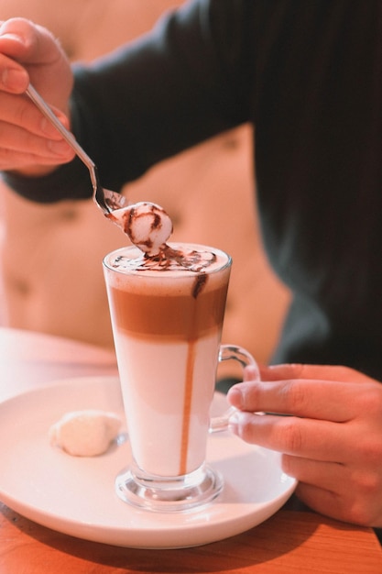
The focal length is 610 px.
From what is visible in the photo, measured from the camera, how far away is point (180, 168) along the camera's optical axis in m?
1.27

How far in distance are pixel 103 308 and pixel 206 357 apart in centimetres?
98

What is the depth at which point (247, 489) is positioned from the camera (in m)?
0.49

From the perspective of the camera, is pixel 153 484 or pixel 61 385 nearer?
pixel 153 484

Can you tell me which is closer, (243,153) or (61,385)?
(61,385)

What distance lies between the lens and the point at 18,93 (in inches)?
22.0

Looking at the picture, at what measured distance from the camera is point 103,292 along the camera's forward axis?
141 centimetres

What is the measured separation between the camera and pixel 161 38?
0.95 m

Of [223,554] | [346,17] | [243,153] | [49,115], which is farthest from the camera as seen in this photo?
[243,153]

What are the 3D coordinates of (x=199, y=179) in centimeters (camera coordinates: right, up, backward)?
(2, 22, -128)

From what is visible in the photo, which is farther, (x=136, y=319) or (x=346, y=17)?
(x=346, y=17)

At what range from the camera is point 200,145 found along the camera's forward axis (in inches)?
42.6

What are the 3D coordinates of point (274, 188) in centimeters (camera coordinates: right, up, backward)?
(13, 15, -95)

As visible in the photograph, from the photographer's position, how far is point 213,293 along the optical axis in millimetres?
452

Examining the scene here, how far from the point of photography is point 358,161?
34.3 inches

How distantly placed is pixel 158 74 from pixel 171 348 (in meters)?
0.62

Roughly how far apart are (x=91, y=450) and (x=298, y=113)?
0.62 meters

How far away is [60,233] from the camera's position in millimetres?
1367

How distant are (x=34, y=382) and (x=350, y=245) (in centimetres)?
47

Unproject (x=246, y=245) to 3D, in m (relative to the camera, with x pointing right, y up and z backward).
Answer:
(0.12, 0.09, -1.28)

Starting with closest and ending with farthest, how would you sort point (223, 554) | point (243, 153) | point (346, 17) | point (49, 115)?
point (223, 554), point (49, 115), point (346, 17), point (243, 153)

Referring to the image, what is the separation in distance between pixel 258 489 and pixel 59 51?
0.48 metres

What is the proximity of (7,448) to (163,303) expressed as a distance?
0.21 m
